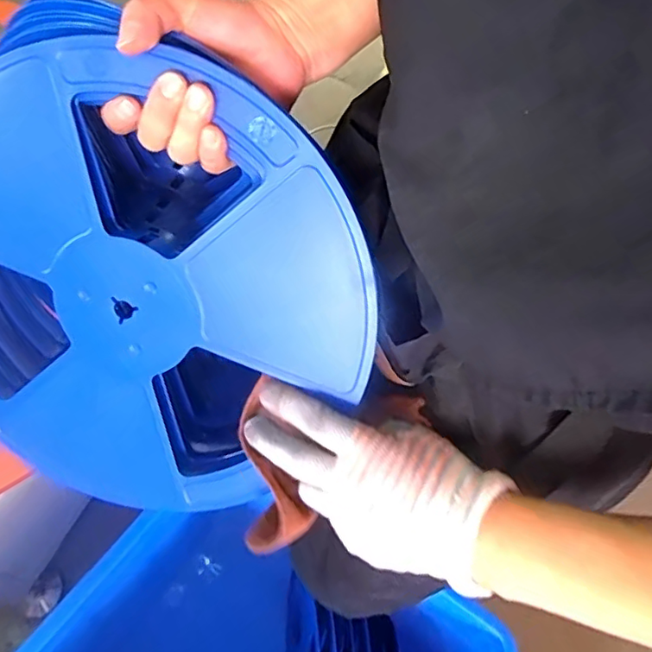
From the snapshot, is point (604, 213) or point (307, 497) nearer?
point (604, 213)

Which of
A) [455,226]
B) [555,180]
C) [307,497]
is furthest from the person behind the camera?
[307,497]

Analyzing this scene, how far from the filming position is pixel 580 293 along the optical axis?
7.51 inches

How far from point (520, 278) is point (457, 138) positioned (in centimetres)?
7.1

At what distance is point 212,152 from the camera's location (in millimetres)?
314

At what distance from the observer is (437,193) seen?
0.242 m

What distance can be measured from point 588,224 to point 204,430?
0.358m

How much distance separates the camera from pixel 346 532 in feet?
1.186

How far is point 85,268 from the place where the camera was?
0.353 metres

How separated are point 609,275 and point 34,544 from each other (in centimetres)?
98.8

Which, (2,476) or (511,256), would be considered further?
(2,476)

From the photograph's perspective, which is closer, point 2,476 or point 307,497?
point 307,497

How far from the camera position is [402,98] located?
252 mm

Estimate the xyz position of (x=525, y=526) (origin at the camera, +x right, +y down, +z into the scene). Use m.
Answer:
(0.112, 0.112, 0.327)

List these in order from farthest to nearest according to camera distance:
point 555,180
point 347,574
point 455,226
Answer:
point 347,574
point 455,226
point 555,180

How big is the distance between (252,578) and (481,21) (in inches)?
41.82

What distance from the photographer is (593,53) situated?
0.185 meters

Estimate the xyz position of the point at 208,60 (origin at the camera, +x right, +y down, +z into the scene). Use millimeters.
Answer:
(-65, -148, 298)

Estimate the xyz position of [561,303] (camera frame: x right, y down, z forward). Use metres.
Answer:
(0.081, -0.008, 0.195)

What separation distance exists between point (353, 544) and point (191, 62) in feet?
0.998

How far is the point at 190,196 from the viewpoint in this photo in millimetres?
405

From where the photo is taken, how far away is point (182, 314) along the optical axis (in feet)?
1.169

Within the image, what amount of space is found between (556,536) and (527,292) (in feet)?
0.592
